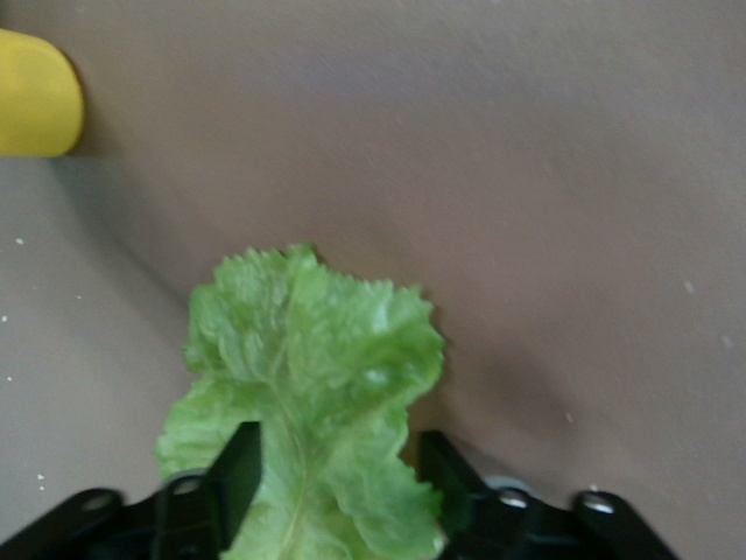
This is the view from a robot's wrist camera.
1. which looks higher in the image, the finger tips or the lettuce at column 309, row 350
The lettuce at column 309, row 350.
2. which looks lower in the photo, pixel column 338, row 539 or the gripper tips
Pixel column 338, row 539.
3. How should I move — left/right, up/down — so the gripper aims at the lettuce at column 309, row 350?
Left by 0.9 cm, then up by 4.2 cm.
